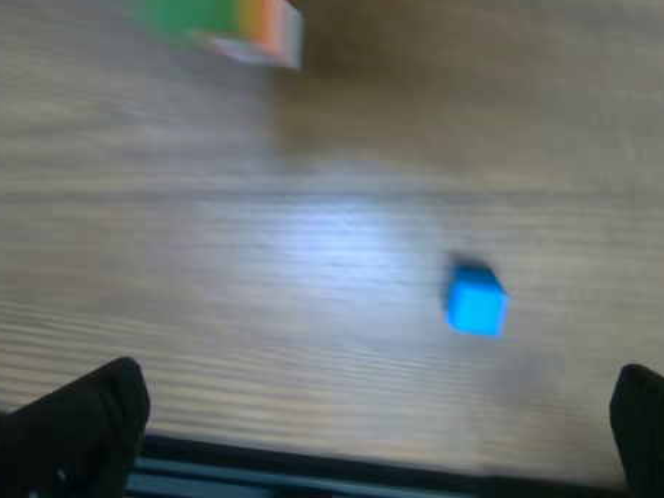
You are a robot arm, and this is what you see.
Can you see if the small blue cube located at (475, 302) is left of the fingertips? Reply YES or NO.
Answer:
NO
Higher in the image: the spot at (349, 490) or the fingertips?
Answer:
the fingertips
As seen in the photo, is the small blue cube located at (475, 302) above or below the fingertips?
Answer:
above
